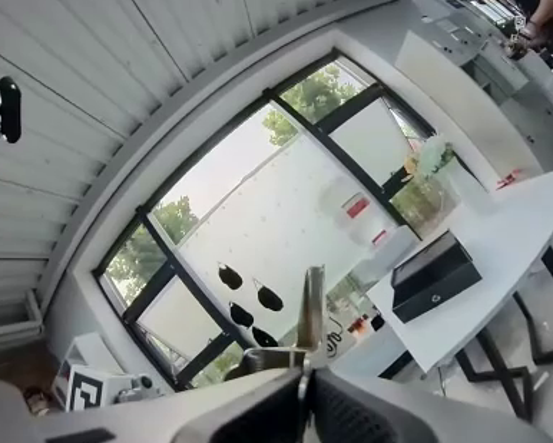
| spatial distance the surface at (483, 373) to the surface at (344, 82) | 2.80 m |
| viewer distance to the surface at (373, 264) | 1.12 m |
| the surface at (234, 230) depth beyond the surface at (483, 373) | 1.37 m |
